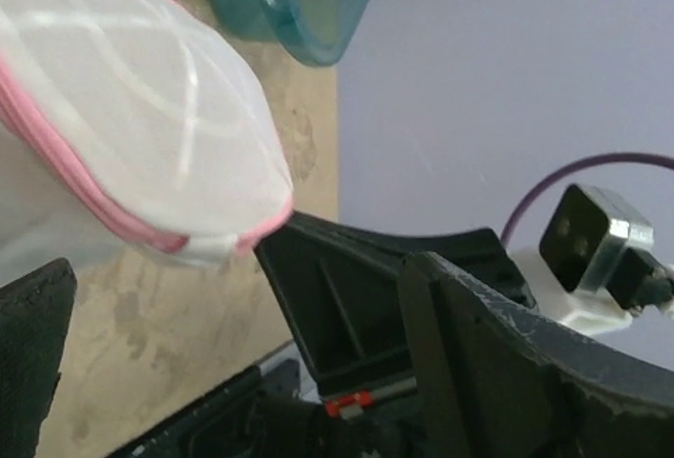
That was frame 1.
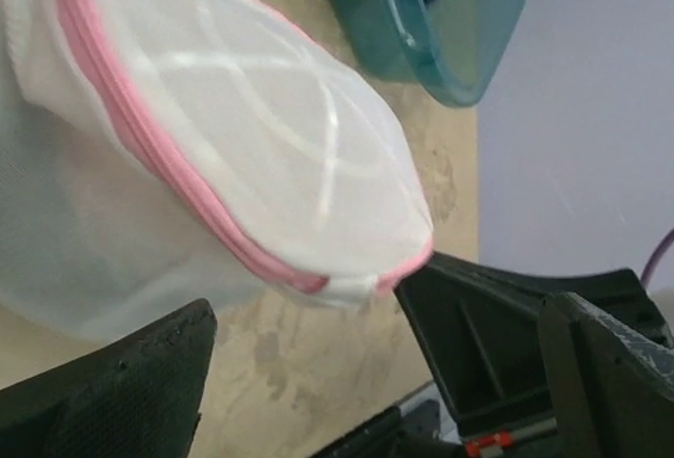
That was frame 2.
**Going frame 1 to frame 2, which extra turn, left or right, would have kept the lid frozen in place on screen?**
Right.

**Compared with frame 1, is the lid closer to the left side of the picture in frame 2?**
No.

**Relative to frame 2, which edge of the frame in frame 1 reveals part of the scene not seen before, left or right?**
Right.

